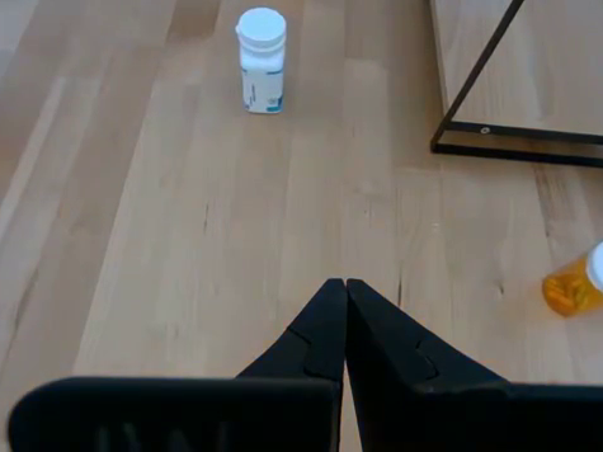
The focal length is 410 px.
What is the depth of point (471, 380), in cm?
5.8
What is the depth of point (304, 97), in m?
0.411
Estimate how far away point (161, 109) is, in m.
0.391
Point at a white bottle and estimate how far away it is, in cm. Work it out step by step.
Position in the image: (262, 24)
Edges: (240, 60), (283, 60)
Size in pixels = 283 - 240 = 43 px
True size ~ 3.6 cm
Distance = focal length * true size / size in pixels = 410 * 3.6 / 43 = 34.3 cm
